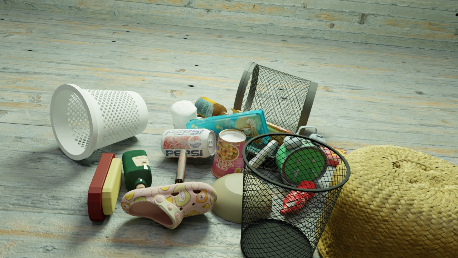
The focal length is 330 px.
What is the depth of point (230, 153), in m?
0.811
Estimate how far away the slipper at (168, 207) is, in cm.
67.5
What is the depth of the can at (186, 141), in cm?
88.8
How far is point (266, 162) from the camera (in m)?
0.894
